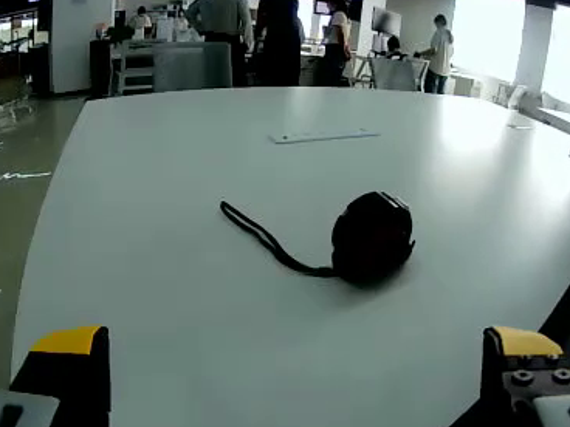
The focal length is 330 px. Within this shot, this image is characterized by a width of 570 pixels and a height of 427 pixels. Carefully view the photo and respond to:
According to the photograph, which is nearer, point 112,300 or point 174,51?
point 112,300

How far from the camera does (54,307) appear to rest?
0.26 m

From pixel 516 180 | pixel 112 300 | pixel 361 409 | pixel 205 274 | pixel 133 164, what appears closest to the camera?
pixel 361 409

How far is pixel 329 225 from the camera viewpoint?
433 millimetres

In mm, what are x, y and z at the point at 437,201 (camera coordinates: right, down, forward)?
(260, -16, 510)

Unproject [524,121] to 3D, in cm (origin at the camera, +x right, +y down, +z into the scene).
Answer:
(134.0, -49.0, 140.1)

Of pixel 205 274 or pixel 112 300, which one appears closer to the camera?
pixel 112 300

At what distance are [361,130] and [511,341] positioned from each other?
802mm

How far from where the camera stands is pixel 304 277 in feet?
1.12

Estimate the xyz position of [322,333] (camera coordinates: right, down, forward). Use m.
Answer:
(0.032, 0.110, 0.280)

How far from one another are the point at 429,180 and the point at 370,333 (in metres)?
0.41

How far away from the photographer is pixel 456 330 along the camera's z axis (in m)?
0.28

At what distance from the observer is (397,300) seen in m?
0.32

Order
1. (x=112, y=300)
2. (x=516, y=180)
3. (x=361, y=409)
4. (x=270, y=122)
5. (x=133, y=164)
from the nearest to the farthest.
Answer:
(x=361, y=409), (x=112, y=300), (x=133, y=164), (x=516, y=180), (x=270, y=122)

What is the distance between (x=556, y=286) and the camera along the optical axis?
0.31m

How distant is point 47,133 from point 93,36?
9.148 ft

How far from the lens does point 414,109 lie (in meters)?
1.20

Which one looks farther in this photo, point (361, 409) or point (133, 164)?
point (133, 164)

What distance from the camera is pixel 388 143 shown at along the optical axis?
29.96 inches

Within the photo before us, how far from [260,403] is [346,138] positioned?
0.66 metres

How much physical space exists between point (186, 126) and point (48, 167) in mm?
2459

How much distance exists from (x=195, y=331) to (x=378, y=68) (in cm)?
252.7

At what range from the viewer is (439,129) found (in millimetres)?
954
